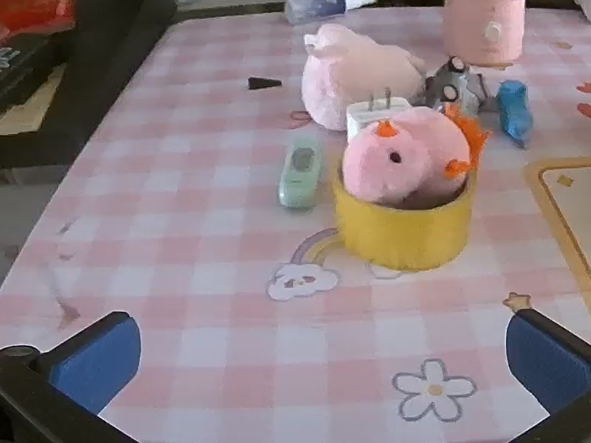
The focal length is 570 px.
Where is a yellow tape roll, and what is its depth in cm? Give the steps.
Position in the image: (403, 225)
Edges: (336, 218), (468, 225)
Apparent size = sqrt((468 - 336)^2 + (225 - 218)^2) = 132 px
Physical size: about 8.0 cm
Depth = focal length * physical size / apparent size = 570 * 8.0 / 132 = 34.5 cm
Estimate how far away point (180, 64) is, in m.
0.604
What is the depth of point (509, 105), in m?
0.433
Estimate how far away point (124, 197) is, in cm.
40.9
